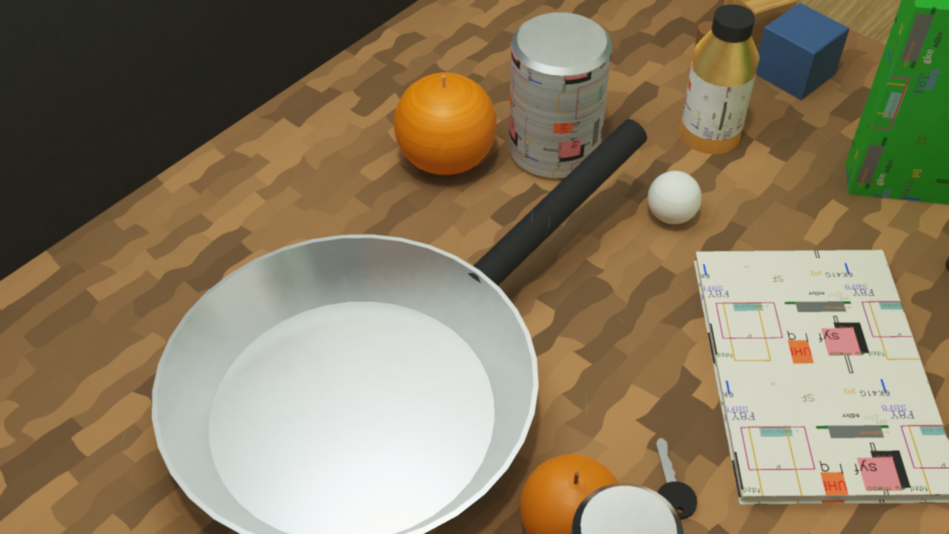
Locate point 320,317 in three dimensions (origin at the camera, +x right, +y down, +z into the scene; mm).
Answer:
(-108, 35, 760)

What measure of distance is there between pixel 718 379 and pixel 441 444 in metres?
0.192

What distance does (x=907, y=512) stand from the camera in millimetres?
663

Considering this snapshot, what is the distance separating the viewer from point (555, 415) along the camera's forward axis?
2.329 ft

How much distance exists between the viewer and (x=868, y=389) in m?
0.709

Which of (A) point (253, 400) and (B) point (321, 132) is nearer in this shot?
(A) point (253, 400)

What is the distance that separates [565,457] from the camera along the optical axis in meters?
0.630

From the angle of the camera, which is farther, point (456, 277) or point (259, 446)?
point (456, 277)

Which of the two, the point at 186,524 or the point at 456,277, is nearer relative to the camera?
the point at 186,524

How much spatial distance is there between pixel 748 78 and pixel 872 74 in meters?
0.182

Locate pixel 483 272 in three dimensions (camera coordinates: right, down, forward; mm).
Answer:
(6, 4, 733)

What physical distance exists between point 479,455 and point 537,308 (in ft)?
0.424

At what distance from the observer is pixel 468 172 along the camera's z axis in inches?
33.91

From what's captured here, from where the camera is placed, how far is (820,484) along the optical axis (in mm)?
663

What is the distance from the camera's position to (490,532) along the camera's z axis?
655mm

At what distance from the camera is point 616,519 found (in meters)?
0.512

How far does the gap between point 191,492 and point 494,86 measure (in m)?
0.457
